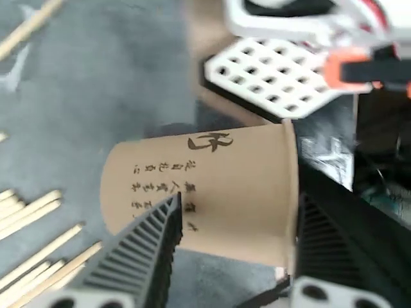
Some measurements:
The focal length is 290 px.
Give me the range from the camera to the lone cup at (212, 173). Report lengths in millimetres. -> About 136 millimetres.
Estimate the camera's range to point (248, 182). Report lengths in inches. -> About 4.9 inches.
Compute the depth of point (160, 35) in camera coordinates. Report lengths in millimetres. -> About 172 millimetres.
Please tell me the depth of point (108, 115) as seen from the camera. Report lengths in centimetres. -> About 18.3 centimetres.
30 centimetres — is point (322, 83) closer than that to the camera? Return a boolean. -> True
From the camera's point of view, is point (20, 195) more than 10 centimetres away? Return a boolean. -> True
